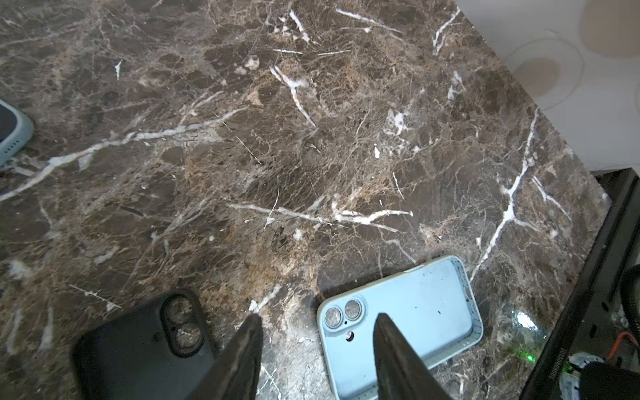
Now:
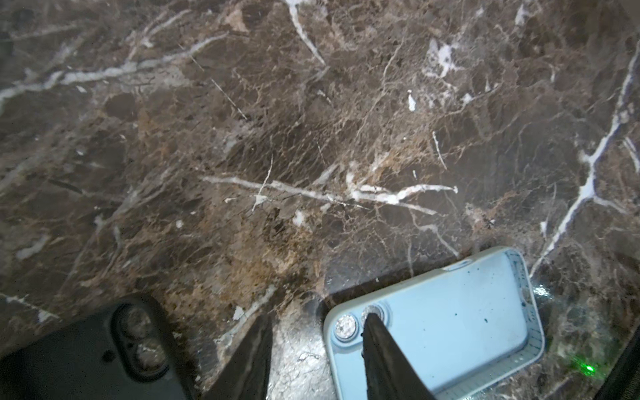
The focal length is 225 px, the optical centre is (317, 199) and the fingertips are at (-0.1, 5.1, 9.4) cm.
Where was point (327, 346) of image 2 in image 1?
[319, 332]
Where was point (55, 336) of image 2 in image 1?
[121, 320]
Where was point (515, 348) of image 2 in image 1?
[463, 334]
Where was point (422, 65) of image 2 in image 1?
[383, 126]
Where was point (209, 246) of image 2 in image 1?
[232, 255]
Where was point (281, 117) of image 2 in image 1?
[285, 163]
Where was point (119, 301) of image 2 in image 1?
[167, 294]
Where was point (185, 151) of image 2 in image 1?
[217, 186]
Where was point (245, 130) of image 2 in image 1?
[259, 172]
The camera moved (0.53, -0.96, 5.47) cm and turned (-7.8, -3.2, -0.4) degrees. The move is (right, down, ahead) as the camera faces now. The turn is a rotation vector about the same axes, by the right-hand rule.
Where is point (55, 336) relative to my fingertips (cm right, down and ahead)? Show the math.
Same point in image 1: (121, 320)
Lens distortion: small
With the camera's turn undone = (121, 320) rotated by (7.8, 3.2, 0.4) degrees = (152, 278)
Shift in x = 152 − 55 = 97 px
Pixels from centre = 152 − 317 = -165 px
Depth = (focal length × move right − pixels from centre × move ahead) ÷ shift = (225 × 0.53 − (-165) × 5.47) ÷ 97 = (119.25 − (-902.55)) ÷ 97 = 1021.8 ÷ 97 = 10.5 cm
Right of the camera ≈ -12.3 cm
Down from the camera ≈ 6.0 cm
From the fingertips = (right, down, depth) − fingertips = (-12.3, 6.0, 10.5) − (-0.1, 5.1, 9.4) = (-12.2, 0.9, 1.1) cm
Between the fingers? no
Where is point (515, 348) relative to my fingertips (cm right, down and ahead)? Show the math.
Same point in image 1: (463, 334)
Lens distortion: small
With the camera's turn undone = (463, 334) rotated by (7.8, 3.2, 0.4) degrees = (470, 300)
Shift in y = 300 − 348 = -48 px
Pixels from centre = 300 − 199 = 101 px
Depth = (focal length × move down − pixels from centre × move ahead) ÷ shift = (225 × (-0.96) − 101 × 5.47) ÷ (-48) = (-216 − 552.47) ÷ (-48) = -768.47 ÷ (-48) = 16.0 cm
Right of the camera ≈ 14.2 cm
Down from the camera ≈ 9.9 cm
From the fingertips = (right, down, depth) − fingertips = (14.2, 9.9, 16.0) − (-0.1, 5.1, 9.4) = (14.3, 4.8, 6.6) cm
Between the fingers? no
